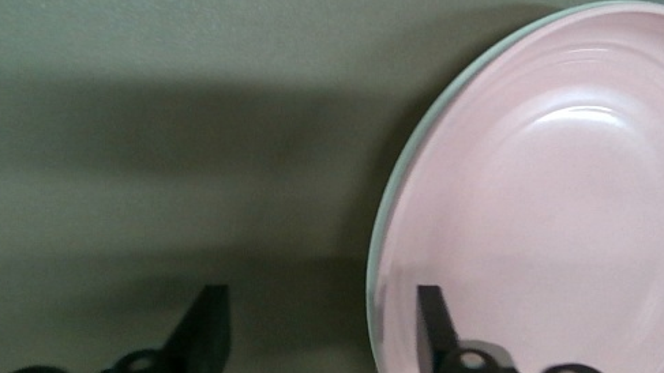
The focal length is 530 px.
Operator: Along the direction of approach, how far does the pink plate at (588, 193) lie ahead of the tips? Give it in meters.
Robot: 0.057 m
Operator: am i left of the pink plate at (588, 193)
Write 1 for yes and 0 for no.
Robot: 1
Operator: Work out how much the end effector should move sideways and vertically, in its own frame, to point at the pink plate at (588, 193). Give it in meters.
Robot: right: 0.107 m; up: 0.023 m
